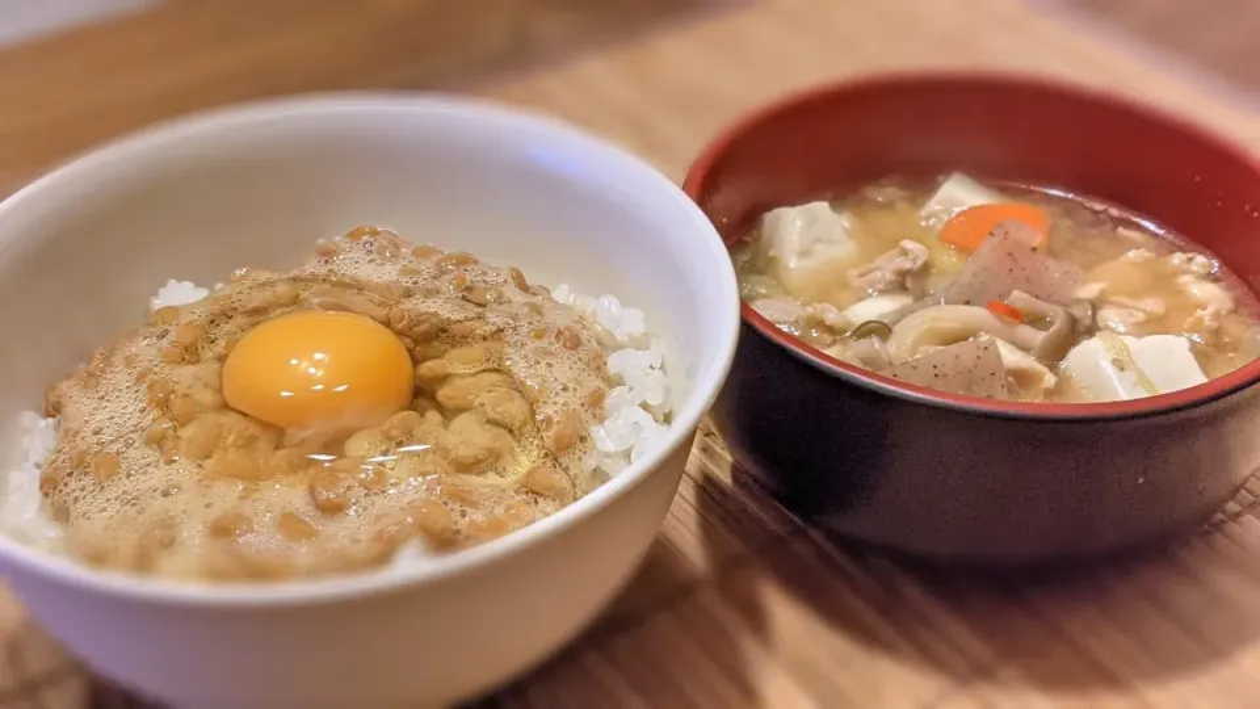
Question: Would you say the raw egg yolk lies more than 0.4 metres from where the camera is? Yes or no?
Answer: no

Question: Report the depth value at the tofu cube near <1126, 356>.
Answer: 0.351 metres

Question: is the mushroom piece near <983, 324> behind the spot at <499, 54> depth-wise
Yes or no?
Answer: no

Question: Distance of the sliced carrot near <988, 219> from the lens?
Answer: 0.397 metres

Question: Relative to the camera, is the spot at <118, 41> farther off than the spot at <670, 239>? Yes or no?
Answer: yes

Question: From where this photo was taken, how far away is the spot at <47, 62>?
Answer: 0.492 metres

